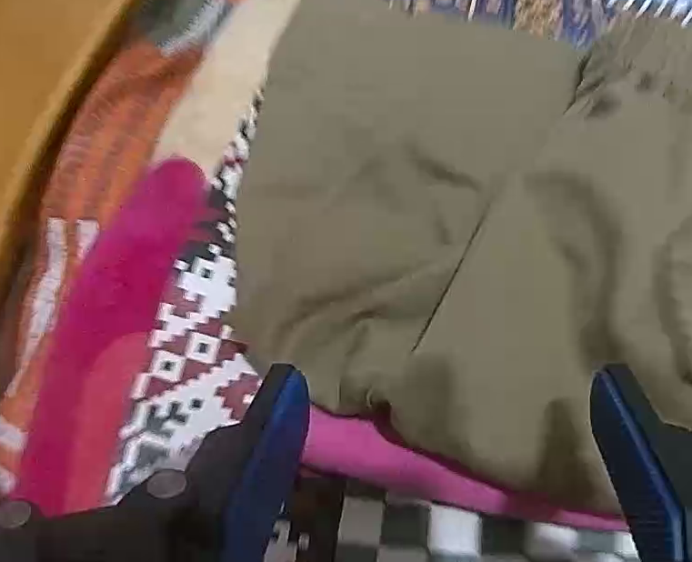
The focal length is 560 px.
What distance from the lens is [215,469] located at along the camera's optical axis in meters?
0.083

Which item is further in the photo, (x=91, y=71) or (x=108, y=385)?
(x=91, y=71)

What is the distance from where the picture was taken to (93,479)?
0.160m

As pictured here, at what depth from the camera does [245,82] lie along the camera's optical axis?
0.260m

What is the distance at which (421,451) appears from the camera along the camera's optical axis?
6.00 inches

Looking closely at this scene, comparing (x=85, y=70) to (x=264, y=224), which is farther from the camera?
(x=85, y=70)

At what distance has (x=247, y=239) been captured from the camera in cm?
18.4

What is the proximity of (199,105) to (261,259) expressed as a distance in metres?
0.117

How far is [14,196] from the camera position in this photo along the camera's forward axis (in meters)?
0.259

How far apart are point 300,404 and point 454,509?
0.080 m

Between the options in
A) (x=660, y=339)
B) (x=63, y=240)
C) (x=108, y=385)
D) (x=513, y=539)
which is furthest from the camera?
(x=63, y=240)

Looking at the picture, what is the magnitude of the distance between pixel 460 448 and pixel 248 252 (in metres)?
0.093

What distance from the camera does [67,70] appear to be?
0.971 ft

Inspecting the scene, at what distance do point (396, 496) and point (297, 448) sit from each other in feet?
0.237

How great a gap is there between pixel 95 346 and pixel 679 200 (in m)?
0.199

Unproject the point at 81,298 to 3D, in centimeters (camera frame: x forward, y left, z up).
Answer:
(19.4, 10.0, -0.8)

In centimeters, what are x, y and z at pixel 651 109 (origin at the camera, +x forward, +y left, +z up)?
(16.4, -10.3, 5.9)

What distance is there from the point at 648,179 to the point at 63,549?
6.85 inches

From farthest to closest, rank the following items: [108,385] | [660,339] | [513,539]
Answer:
[108,385], [513,539], [660,339]

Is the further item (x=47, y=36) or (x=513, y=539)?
(x=47, y=36)

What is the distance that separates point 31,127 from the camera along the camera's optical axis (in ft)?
0.908

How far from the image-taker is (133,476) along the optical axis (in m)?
0.162

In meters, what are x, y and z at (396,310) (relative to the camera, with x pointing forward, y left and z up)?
(0.154, -0.014, -0.008)
